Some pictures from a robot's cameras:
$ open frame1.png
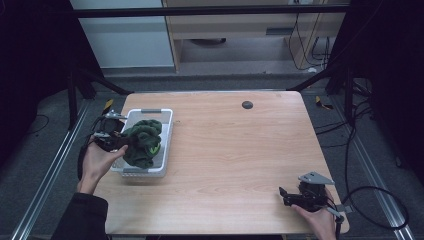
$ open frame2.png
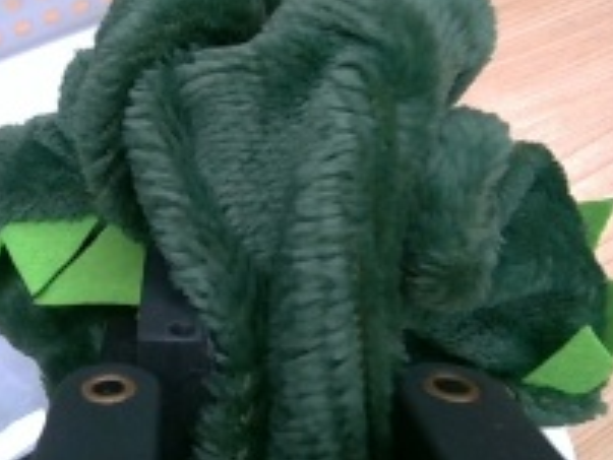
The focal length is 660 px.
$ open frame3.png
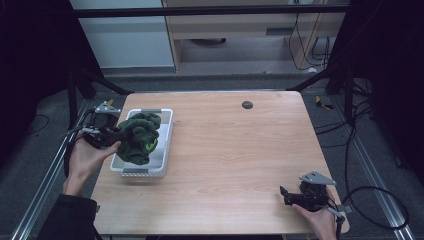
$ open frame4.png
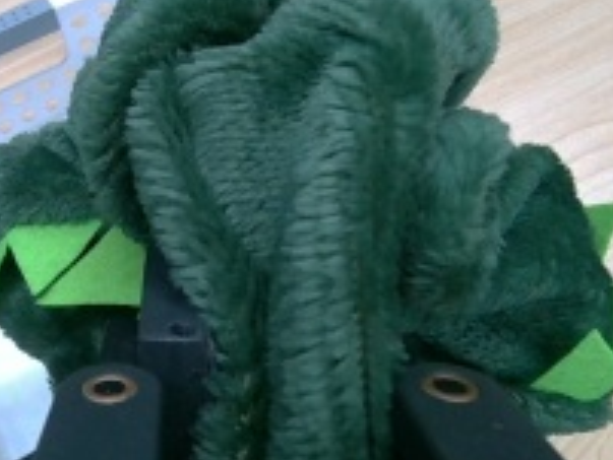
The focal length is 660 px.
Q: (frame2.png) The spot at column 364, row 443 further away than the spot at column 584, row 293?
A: no
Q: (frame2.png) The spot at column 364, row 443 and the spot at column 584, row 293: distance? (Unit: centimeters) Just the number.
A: 5.2
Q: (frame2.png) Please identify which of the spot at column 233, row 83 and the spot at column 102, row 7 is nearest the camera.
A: spot at column 233, row 83
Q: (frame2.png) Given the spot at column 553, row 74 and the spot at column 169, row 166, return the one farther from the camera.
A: spot at column 553, row 74
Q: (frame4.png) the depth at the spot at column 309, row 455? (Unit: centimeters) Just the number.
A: 6.8
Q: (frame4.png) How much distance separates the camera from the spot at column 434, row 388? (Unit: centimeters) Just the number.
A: 7.7
